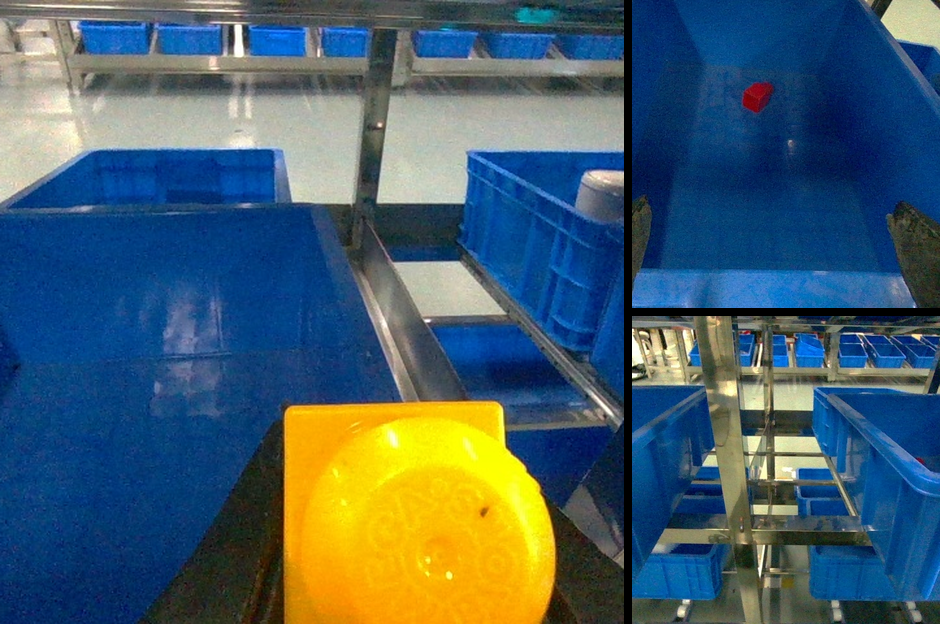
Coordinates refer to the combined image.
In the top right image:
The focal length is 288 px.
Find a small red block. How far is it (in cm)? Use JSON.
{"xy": [758, 97], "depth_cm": 48.0}
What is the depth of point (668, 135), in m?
0.44
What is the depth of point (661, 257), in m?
0.32
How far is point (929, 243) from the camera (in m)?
0.08
